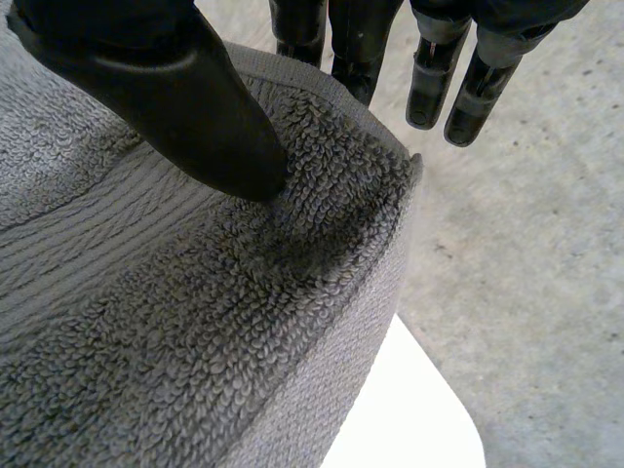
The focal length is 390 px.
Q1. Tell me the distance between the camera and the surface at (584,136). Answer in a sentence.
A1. The depth of the surface at (584,136) is 458 mm.

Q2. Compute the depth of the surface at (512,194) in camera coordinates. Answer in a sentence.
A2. The estimated depth of the surface at (512,194) from the camera is 492 mm.

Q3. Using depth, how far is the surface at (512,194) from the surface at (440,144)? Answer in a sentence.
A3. distance from the surface at (512,194) to the surface at (440,144) is roughly 112 mm

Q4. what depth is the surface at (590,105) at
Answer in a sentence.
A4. The camera is separated from the surface at (590,105) by 453 mm.

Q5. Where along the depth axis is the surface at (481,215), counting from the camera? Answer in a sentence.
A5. The surface at (481,215) lies at roughly 507 mm from the camera.

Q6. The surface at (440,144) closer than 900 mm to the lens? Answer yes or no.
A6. yes

